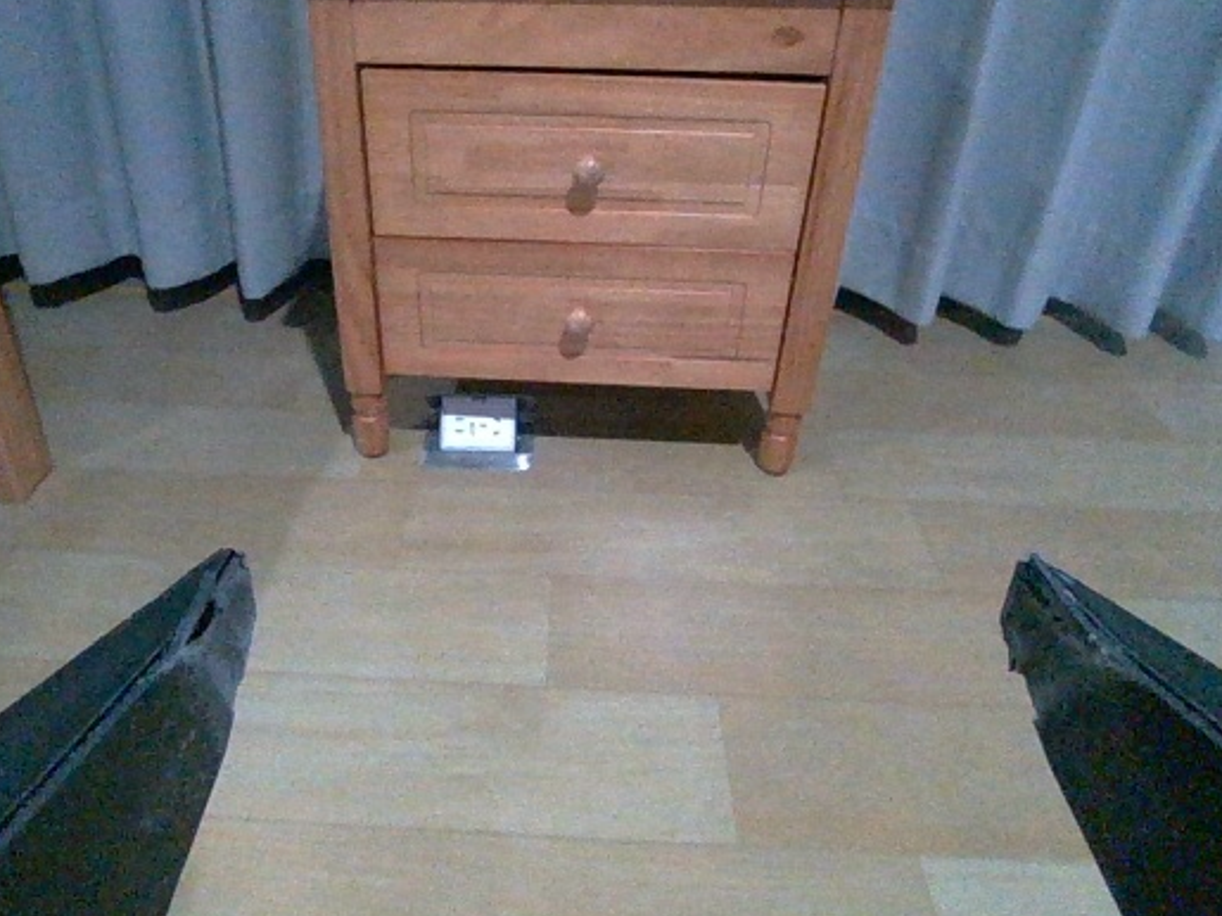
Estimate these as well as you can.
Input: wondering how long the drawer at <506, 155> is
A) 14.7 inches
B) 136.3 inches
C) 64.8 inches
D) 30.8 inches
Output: A
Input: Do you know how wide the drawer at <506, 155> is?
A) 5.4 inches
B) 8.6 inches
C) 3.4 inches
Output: A
